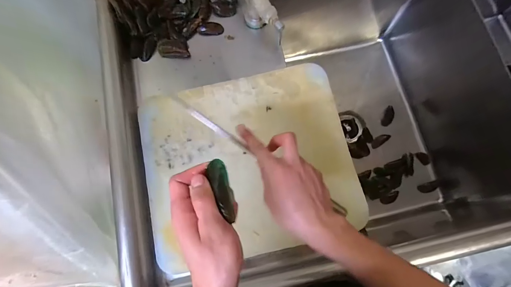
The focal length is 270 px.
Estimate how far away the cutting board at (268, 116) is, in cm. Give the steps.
Edges: (147, 192), (345, 139)
Actual size ≈ 40.1 cm
Apparent size = √((345 − 147)² + (192 − 139)²) = 205 px
Depth = focal length × actual size ÷ apparent size = 270 × 40.1 ÷ 205 = 52.8 cm
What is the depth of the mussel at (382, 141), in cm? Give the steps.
Edges: (372, 148), (390, 135)
Actual size ≈ 7.5 cm
Apparent size = √((390 − 372)² + (148 − 135)²) = 22 px
Depth = focal length × actual size ÷ apparent size = 270 × 7.5 ÷ 22 = 92.0 cm
